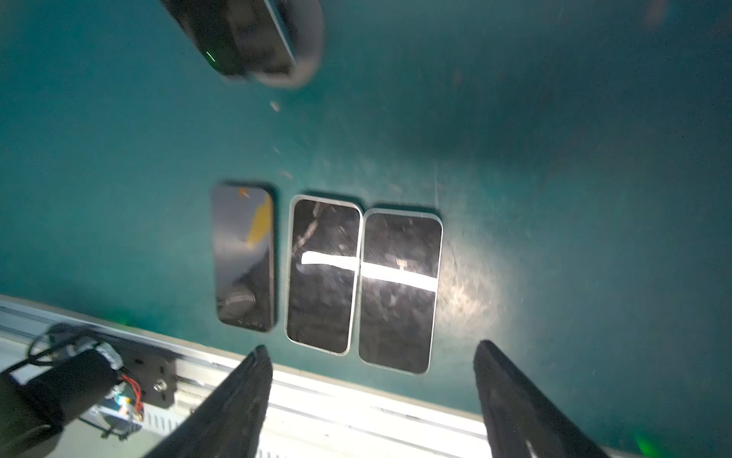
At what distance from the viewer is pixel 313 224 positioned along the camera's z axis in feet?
0.815

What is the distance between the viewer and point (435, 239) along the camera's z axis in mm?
225

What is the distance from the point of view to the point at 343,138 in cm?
23.6

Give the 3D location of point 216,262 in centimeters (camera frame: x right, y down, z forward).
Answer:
(-16.5, 5.2, 27.8)

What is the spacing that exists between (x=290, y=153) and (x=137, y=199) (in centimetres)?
19.9

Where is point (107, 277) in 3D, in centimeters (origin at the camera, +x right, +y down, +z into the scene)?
(-32.6, 7.8, 32.0)

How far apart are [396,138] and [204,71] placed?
202mm

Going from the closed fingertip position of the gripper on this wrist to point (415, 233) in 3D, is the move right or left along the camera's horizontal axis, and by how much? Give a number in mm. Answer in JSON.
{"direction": "right", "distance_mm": 43}

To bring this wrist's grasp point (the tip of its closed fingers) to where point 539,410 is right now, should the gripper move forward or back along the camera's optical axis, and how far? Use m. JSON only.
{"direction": "back", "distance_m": 0.031}

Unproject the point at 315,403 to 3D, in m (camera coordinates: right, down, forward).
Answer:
(-0.058, 0.199, 0.283)

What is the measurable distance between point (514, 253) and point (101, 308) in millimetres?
490

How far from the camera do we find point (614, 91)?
0.623 feet

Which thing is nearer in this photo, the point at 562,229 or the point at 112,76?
the point at 562,229

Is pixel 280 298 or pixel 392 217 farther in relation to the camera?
pixel 280 298

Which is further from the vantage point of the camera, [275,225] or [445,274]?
[275,225]

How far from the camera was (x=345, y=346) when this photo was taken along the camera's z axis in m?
0.258

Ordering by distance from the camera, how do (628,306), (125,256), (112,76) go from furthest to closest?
(125,256) → (112,76) → (628,306)

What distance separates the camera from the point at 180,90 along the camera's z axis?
262mm

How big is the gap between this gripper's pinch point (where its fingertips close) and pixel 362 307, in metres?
0.160

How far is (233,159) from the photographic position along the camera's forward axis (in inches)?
10.27

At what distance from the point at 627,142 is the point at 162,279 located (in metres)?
0.468

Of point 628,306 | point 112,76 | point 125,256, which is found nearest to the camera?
point 628,306

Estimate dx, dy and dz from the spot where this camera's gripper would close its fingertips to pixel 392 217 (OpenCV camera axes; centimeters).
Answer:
(2.4, -4.5, 13.7)

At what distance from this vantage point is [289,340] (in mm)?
272

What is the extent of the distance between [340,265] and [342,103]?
14.1 centimetres

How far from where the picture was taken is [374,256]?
0.240 meters

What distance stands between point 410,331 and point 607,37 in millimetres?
267
